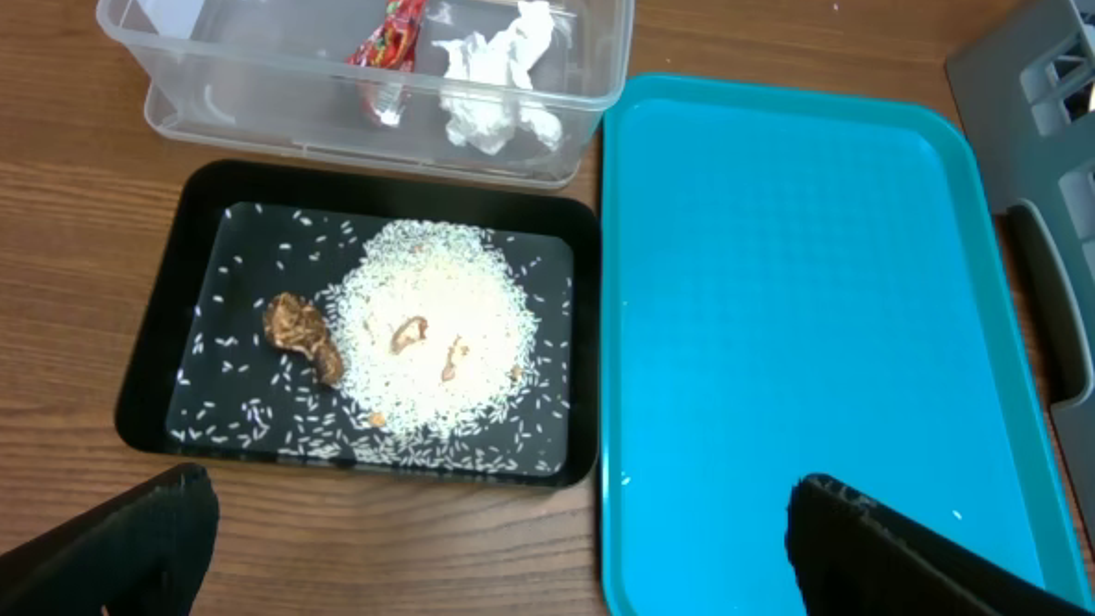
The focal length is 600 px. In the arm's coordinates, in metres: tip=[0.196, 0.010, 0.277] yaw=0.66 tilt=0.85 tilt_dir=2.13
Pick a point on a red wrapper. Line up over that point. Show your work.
Red wrapper: pixel (385, 50)
Where the gripper would land: (450, 519)
Offset right in the image: about -0.058 m
Offset up in the image: about 0.305 m
Image right, in the arm's axes = (cos(yaw), sin(yaw)) = (cos(0.66), sin(0.66)) = (0.790, 0.613)
Image up, in the arm's axes = (-sin(yaw), cos(yaw)) = (-0.613, 0.790)
Move = offset right * image right + offset up * image up = -0.058 * (0.790, 0.613) + 0.305 * (-0.613, 0.790) = (-0.233, 0.205) m
New position = tip + move = (0.196, 0.010) + (-0.233, 0.205) = (-0.037, 0.215) m
Length of the move = sqrt((-0.233)^2 + 0.205^2) = 0.310 m
Already lined up (within 0.02 m)? 0.310 >= 0.02, so no
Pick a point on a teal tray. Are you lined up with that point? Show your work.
Teal tray: pixel (812, 354)
Where the gripper would land: (450, 519)
Offset right in the image: about 0.247 m
Offset up in the image: about 0.108 m
Image right, in the arm's axes = (cos(yaw), sin(yaw)) = (cos(0.66), sin(0.66)) = (0.790, 0.613)
Image up, in the arm's axes = (-sin(yaw), cos(yaw)) = (-0.613, 0.790)
Move = offset right * image right + offset up * image up = 0.247 * (0.790, 0.613) + 0.108 * (-0.613, 0.790) = (0.129, 0.237) m
New position = tip + move = (0.196, 0.010) + (0.129, 0.237) = (0.325, 0.247) m
Length of the move = sqrt(0.129^2 + 0.237^2) = 0.270 m
Lined up (within 0.02 m)? 0.270 >= 0.02, so no
